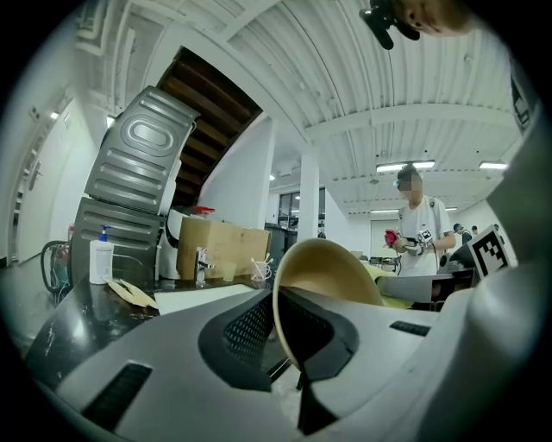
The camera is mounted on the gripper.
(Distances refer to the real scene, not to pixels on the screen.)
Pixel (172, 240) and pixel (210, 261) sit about 918 millimeters from each other.
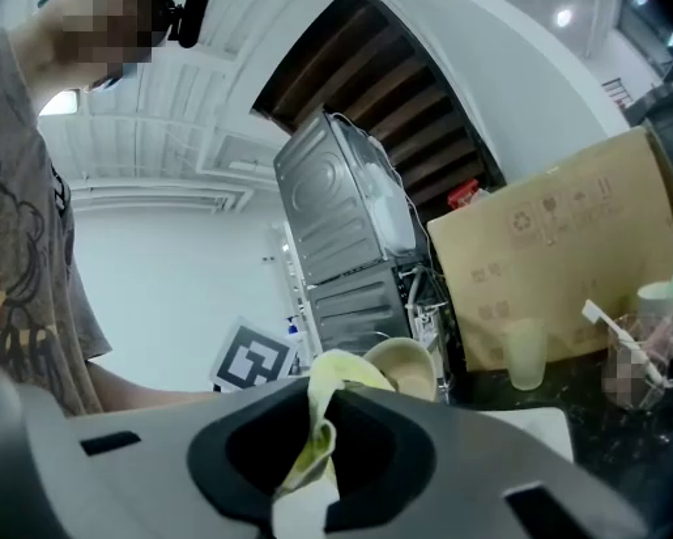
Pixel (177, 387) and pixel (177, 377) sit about 109 millimeters from each other.
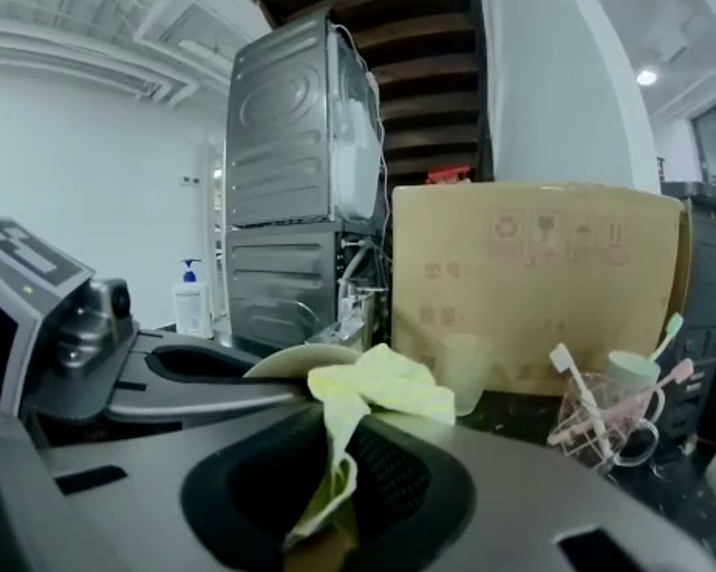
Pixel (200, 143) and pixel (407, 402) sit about 2815 millimeters from each other.
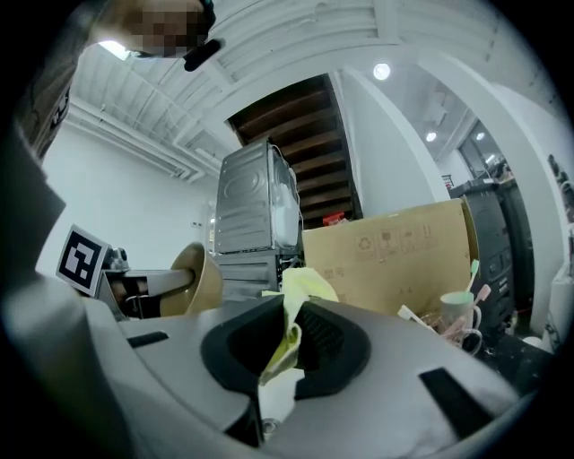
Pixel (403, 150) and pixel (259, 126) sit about 1546 millimeters from each other.
